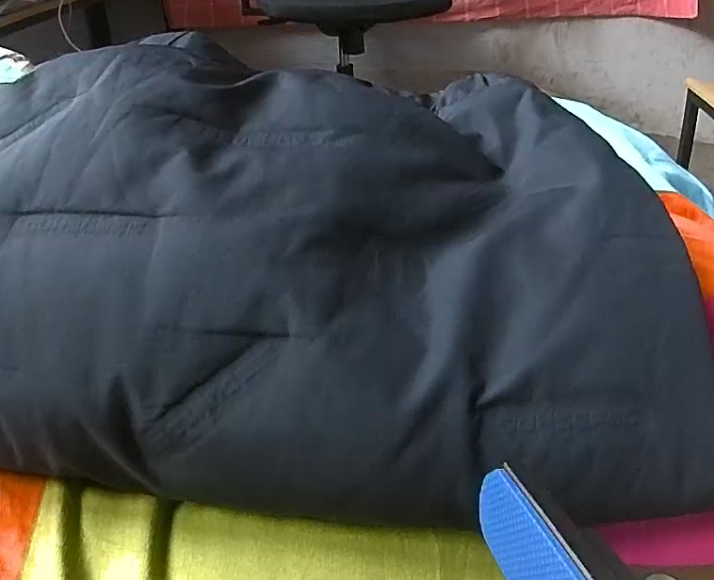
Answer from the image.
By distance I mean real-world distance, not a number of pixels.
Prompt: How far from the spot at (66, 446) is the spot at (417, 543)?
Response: ~0.132 m

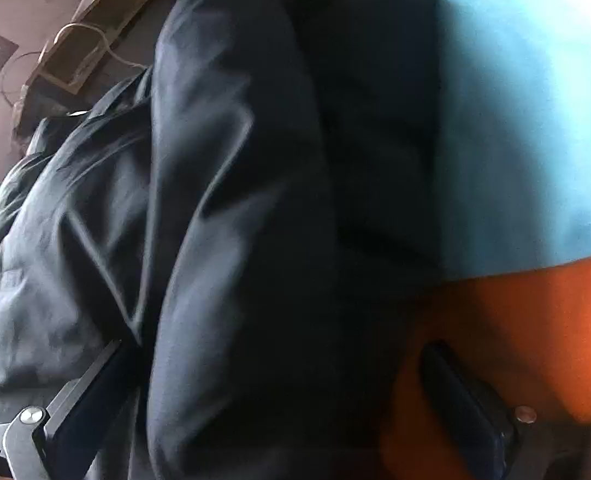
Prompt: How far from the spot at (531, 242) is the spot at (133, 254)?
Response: ~0.128 m

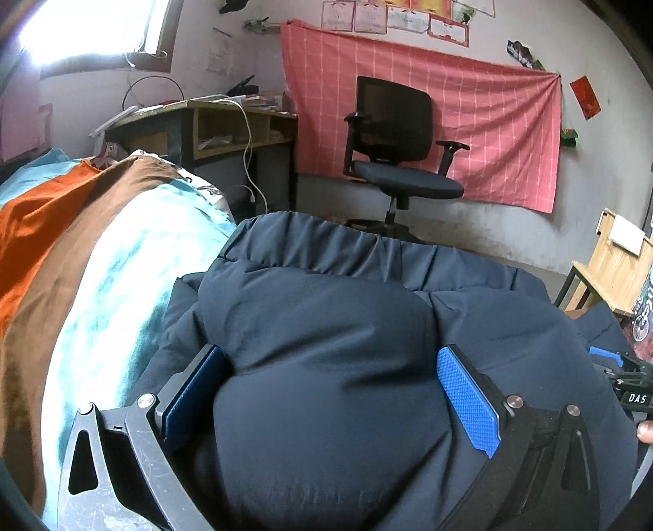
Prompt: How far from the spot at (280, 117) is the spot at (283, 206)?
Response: ~0.702 m

